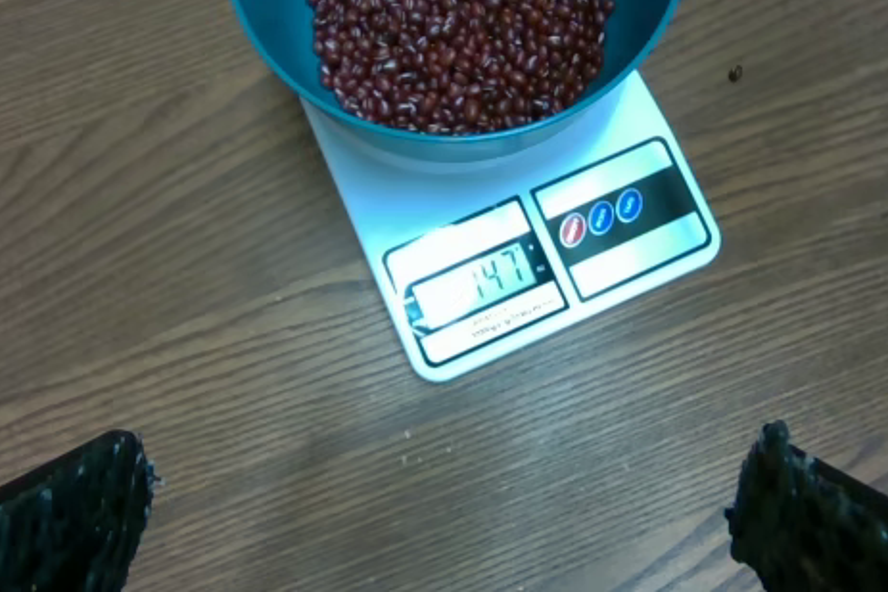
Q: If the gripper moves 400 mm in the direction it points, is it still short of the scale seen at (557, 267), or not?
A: no
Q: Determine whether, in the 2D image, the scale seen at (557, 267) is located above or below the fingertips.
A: above
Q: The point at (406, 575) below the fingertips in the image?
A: yes
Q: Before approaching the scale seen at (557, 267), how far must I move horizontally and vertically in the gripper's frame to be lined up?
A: 4.7 cm right, 5.9 cm down
